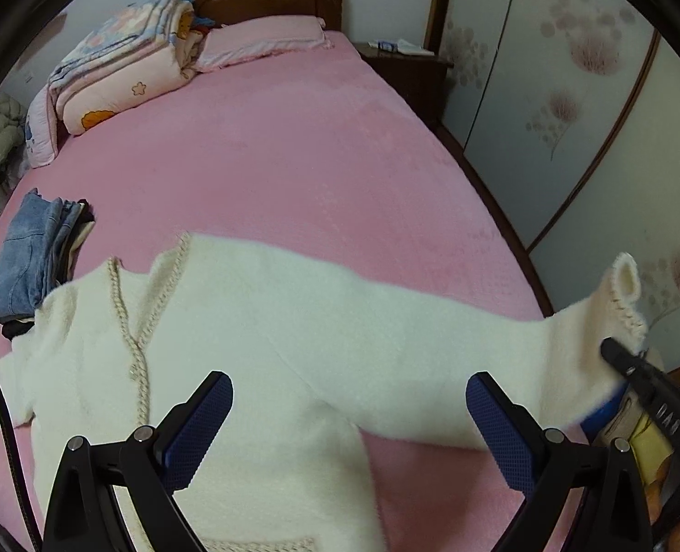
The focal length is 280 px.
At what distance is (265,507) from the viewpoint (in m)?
0.205

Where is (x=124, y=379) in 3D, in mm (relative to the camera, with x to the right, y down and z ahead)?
(-286, 129, 272)

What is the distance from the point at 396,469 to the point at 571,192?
1.033m

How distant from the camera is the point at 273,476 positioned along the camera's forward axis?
0.225 meters

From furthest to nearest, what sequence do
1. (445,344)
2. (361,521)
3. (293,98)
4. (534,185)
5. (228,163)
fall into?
(534,185), (293,98), (228,163), (445,344), (361,521)

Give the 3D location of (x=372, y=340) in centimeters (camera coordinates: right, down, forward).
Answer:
(3.5, 7.0, 30.3)

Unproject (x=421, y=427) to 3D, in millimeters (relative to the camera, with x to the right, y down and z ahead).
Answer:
(84, 156, 253)

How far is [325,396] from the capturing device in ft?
0.876

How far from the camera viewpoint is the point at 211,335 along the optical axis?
308 millimetres

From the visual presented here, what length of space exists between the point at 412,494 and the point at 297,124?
0.684 metres

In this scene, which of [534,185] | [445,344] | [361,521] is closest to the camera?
[361,521]

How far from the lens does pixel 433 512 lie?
0.676 ft

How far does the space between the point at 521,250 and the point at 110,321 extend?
1.385 m

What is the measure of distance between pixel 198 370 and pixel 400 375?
22.9 cm

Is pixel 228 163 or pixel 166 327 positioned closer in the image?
pixel 166 327

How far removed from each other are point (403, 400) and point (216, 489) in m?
0.225

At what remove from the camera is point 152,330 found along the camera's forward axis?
12.29 inches

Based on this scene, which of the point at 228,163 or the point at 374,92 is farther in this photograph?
the point at 374,92

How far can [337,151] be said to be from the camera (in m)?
0.500

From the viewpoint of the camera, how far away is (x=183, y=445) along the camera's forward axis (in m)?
0.065

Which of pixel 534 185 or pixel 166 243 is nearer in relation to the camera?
pixel 166 243

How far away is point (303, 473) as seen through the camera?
228 mm

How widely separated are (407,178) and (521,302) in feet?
0.913
